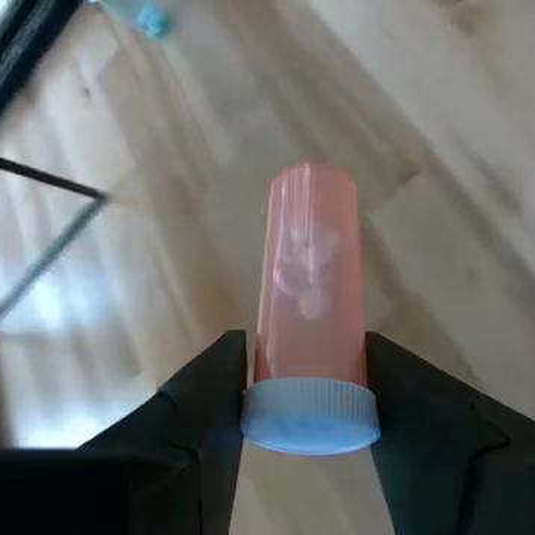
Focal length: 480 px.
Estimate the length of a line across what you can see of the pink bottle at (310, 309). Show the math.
Actual size ≈ 6.8 cm
Endpoints: (310, 162), (310, 454)
Apparent size = 454 − 162 = 292 px
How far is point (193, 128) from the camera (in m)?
0.323
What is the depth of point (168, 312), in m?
0.313
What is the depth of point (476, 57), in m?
0.222
